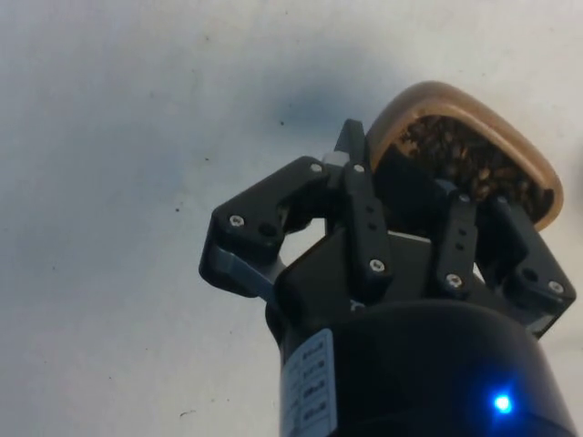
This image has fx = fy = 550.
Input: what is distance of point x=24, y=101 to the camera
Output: 32.5 cm
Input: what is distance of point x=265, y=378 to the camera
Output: 47.8 cm
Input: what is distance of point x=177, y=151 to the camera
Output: 34.8 cm
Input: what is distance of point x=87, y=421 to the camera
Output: 50.3 cm
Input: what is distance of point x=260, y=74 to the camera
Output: 32.1 cm
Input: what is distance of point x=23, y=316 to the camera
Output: 42.5 cm
